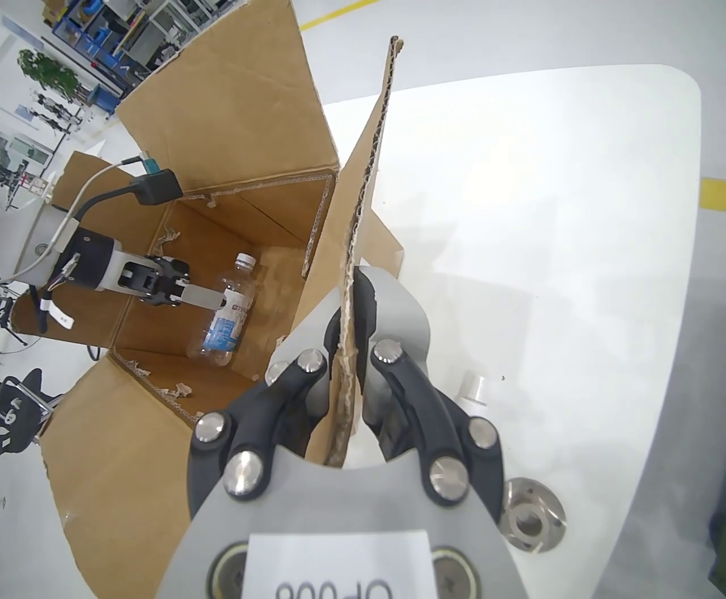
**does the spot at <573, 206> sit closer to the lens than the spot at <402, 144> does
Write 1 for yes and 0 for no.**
1

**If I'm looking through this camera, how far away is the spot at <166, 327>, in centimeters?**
about 40.7 centimetres

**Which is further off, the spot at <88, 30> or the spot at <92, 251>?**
the spot at <88, 30>

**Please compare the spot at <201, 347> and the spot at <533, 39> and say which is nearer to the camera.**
the spot at <201, 347>

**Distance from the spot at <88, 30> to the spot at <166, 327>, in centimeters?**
about 718.0 centimetres

